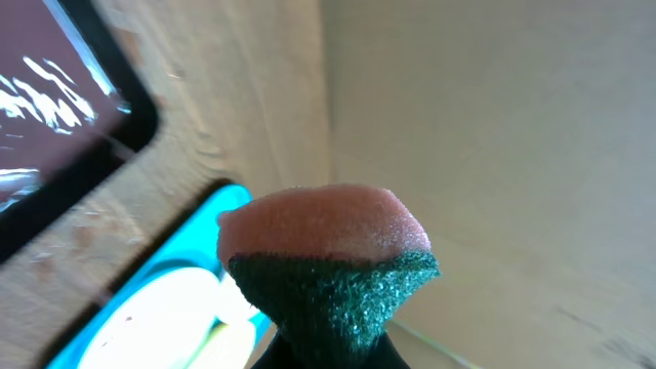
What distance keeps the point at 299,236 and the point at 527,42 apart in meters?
0.403

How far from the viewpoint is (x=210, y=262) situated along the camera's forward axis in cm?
46.8

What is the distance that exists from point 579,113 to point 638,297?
34.0cm

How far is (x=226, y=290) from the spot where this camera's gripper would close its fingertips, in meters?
0.466

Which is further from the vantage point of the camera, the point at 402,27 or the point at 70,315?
the point at 402,27

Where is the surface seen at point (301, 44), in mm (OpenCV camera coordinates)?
(-40, -201, 472)

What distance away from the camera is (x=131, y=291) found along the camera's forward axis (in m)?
0.356

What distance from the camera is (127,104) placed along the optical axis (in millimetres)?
279

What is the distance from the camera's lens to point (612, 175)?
0.406 meters

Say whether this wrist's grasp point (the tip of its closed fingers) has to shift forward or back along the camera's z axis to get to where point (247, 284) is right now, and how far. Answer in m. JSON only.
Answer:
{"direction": "back", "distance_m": 0.024}

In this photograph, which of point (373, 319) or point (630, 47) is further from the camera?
point (630, 47)

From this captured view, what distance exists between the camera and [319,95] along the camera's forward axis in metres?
0.567

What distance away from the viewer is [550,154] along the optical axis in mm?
432

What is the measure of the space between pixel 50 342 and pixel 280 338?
369mm

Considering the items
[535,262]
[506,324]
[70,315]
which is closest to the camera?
[70,315]

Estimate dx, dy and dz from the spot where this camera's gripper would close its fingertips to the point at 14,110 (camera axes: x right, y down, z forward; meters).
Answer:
(-0.209, -0.084, 0.125)

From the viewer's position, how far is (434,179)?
1.927 feet

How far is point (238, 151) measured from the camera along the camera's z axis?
1.434 feet

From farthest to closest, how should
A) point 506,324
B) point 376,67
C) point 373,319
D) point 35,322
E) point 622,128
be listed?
point 506,324, point 376,67, point 622,128, point 35,322, point 373,319

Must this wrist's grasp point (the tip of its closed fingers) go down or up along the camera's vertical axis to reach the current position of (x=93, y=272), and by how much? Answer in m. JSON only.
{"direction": "down", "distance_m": 0.050}

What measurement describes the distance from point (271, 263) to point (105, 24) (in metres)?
0.271

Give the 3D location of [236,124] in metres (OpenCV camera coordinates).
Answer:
(-0.117, -0.077, 0.417)

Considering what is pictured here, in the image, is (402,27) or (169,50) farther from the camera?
(402,27)

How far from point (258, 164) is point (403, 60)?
254 millimetres

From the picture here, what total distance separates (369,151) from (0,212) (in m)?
0.515

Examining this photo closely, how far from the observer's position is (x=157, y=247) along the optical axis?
0.378m

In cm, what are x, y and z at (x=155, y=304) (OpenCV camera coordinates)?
(-21.1, 14.4, 40.0)
